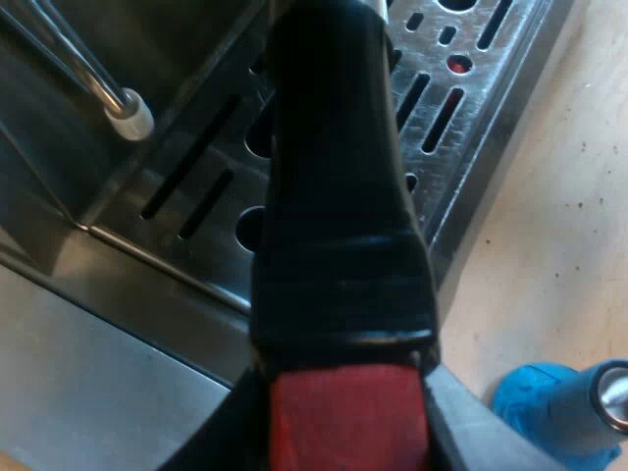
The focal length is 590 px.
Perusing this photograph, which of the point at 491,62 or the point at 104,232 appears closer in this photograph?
the point at 104,232

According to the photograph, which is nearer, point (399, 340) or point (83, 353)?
point (399, 340)

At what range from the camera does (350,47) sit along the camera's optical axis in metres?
0.103

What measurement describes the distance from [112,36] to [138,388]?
0.375ft

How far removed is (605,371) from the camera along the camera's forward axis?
0.190 meters

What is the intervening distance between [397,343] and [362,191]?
0.024 metres

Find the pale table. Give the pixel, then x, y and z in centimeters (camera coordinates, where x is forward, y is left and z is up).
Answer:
[549, 216], at (29.2, -11.1, 1.7)

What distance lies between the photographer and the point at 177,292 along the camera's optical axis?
210 millimetres

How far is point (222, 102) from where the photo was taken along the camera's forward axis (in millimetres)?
240

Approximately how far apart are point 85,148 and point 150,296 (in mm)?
56

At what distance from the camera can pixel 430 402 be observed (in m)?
0.090

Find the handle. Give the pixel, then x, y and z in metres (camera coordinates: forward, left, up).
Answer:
[334, 196], at (0.090, -0.002, 0.008)

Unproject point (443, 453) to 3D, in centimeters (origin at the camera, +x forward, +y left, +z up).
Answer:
(8.2, -1.7, -2.8)

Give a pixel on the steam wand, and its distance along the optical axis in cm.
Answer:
[93,82], 18.5 cm

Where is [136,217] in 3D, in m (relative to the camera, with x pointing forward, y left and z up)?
(0.217, 0.067, 0.012)

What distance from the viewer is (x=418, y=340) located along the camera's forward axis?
82mm

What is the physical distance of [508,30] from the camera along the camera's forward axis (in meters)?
0.266

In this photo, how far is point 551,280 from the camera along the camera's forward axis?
0.278 meters

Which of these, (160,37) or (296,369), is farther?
(160,37)

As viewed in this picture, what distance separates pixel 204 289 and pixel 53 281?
53mm

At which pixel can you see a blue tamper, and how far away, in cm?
(553, 407), 21.5 cm
